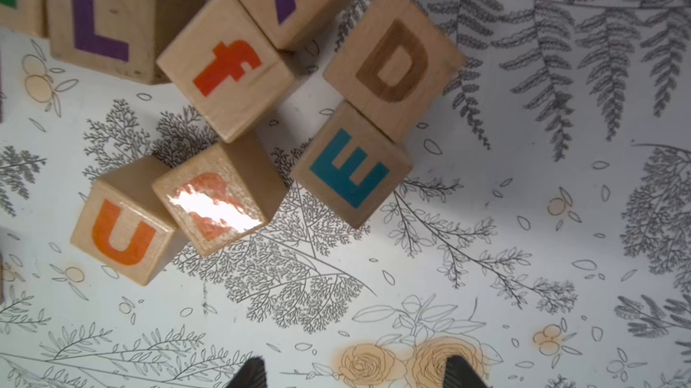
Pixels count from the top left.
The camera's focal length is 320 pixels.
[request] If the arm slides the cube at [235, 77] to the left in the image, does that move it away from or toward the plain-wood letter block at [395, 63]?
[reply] away from
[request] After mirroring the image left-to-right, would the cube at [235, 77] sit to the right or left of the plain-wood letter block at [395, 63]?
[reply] right
